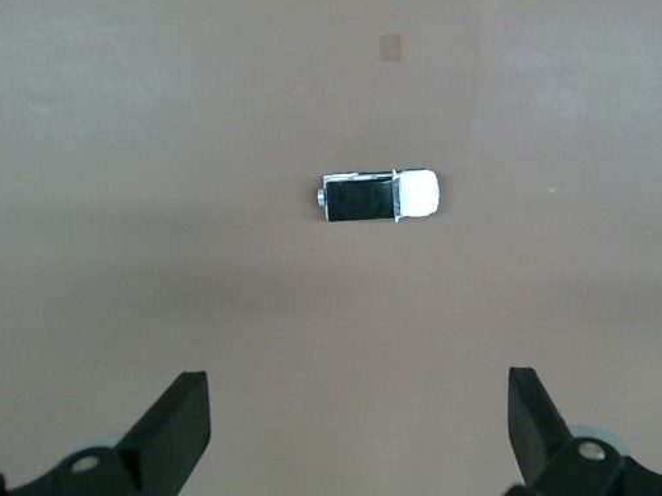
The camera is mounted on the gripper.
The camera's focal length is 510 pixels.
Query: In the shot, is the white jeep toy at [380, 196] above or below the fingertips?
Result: The white jeep toy at [380, 196] appears above the fingertips in the shot.
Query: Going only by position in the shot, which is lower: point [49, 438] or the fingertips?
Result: In the shot, point [49, 438] appears lower than the fingertips.
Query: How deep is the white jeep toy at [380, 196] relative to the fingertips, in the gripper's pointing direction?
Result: It's 374 millimeters.
